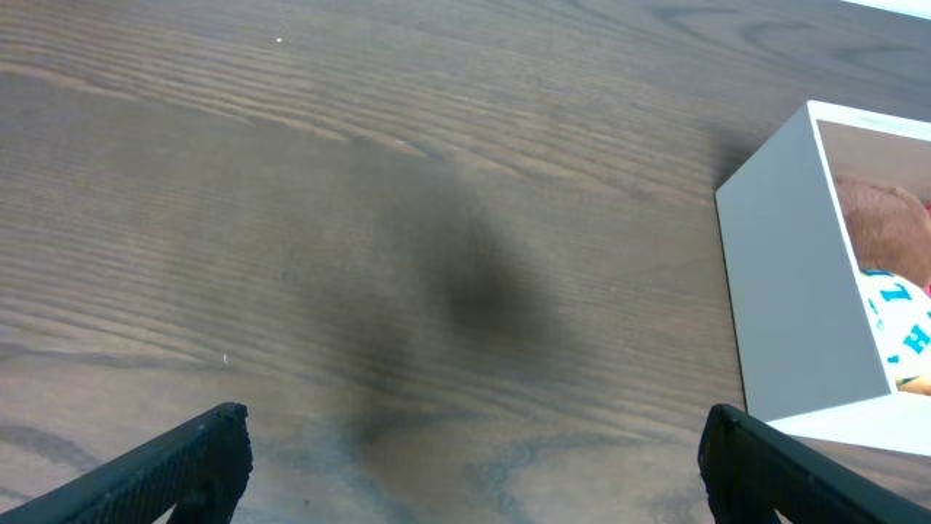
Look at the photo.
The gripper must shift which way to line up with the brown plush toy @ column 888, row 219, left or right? The side of the gripper that the brown plush toy @ column 888, row 219 is on is the right.
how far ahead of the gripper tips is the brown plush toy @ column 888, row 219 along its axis For the fingertips to be even with the brown plush toy @ column 888, row 219, the arm must advance 19.1 cm.
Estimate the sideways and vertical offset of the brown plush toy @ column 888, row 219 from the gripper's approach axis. The alignment correction needed for the brown plush toy @ column 888, row 219 in the gripper's own frame is 25.0 cm to the right and 2.7 cm down.
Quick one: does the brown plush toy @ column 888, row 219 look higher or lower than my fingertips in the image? In the image, the brown plush toy @ column 888, row 219 appears higher than the fingertips.
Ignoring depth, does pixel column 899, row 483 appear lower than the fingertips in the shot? Yes.
